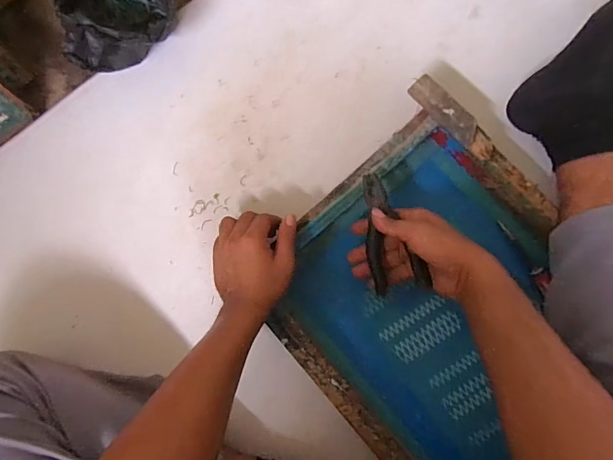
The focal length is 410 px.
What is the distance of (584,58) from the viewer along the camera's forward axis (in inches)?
20.76

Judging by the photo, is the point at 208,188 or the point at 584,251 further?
the point at 208,188

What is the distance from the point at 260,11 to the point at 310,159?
232mm

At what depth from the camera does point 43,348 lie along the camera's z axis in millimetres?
522

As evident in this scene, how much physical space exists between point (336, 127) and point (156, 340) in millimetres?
380

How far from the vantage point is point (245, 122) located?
566 millimetres

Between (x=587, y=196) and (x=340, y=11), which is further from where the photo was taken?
(x=340, y=11)

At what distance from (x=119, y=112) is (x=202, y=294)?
29.3cm

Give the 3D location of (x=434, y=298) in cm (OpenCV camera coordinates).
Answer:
(16.2, 8.6, 56.0)

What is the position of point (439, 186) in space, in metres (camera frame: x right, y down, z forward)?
(0.177, -0.062, 0.577)

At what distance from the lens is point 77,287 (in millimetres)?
545

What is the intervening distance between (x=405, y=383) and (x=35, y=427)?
16.84 inches

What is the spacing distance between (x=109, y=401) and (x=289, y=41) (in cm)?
52.6

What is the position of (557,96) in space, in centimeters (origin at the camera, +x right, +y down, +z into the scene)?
(30.8, -16.9, 53.8)

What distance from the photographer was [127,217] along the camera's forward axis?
0.558m

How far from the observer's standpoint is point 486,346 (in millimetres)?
423

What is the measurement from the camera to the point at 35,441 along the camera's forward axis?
40.4 cm

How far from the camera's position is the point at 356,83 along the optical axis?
0.572m

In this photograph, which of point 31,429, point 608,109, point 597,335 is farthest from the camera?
point 608,109

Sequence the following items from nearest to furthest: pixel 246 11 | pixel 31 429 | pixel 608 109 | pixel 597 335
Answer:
pixel 31 429 < pixel 597 335 < pixel 608 109 < pixel 246 11

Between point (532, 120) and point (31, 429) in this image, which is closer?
point (31, 429)

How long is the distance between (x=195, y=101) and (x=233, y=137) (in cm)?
7.9

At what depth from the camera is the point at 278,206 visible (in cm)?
56.3
